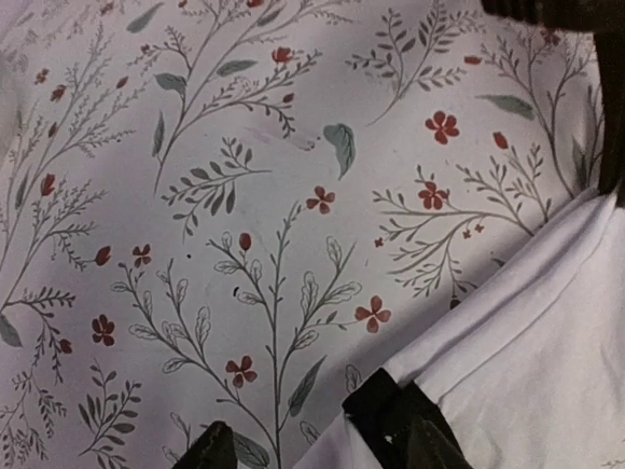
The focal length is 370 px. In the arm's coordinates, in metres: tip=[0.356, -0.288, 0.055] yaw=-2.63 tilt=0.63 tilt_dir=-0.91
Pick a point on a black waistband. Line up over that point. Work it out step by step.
Black waistband: at (394, 410)
Going straight down, the gripper lands at: (333, 410)
Offset right in the image ≈ 0.022 m
Offset up in the image ≈ 0.002 m
Image right, in the arm's axes = (cos(yaw), sin(yaw)) = (cos(-2.63), sin(-2.63)) = (-0.872, -0.490)
Image up, in the arm's axes = (-sin(yaw), cos(yaw)) = (0.490, -0.872)
Move = offset right × image right + offset up × image up = 0.022 × (-0.872, -0.490) + 0.002 × (0.490, -0.872) = (-0.018, -0.013) m
Target = tip + move = (0.356, -0.288) + (-0.018, -0.013) = (0.338, -0.301) m
Distance to move = √((-0.018)² + (-0.013)²) = 0.022 m
Already lined up (within 0.02 m)? 0.022 ≥ 0.02, so no
